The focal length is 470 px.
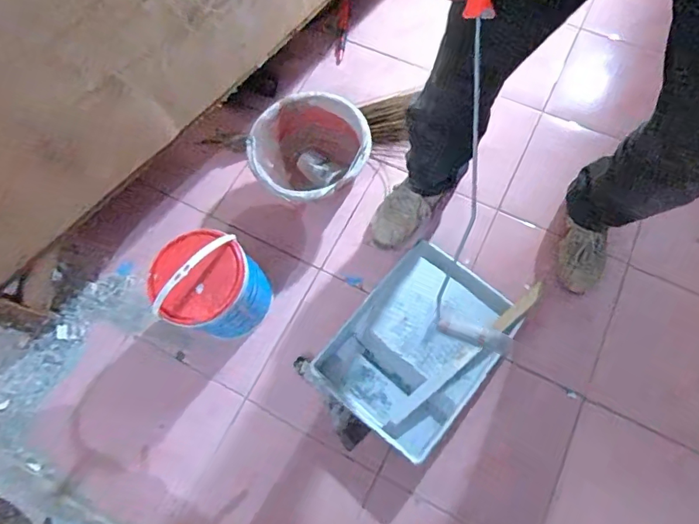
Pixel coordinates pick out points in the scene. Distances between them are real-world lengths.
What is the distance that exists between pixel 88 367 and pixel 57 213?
362mm

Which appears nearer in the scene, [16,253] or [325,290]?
[16,253]

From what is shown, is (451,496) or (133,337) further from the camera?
(133,337)

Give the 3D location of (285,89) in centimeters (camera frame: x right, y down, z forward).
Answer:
(-16.1, -45.0, 120.3)

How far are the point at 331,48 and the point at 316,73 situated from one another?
0.083 meters

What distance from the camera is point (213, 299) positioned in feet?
2.823

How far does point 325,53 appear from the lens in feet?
4.003

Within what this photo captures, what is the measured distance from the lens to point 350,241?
1063 millimetres

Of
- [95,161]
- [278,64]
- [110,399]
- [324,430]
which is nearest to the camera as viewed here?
[95,161]

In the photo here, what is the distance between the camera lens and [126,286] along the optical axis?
108.9 cm

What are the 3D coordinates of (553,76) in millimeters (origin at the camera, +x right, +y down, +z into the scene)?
(516, -467, 1103)

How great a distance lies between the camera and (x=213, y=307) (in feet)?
2.805

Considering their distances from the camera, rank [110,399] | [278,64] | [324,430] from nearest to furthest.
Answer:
[324,430] < [110,399] < [278,64]

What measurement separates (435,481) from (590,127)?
2.804ft

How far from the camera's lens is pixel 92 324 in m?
1.065

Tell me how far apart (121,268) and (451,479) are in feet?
2.671

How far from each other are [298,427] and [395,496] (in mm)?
218

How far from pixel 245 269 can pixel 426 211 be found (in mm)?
397

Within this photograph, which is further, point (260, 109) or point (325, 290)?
point (260, 109)

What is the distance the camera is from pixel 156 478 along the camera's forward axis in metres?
0.974

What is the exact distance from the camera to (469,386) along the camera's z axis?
89.3cm

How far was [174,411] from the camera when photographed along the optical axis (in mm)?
1016

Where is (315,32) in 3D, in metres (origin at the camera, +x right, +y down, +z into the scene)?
(-0.086, -0.612, 1.214)
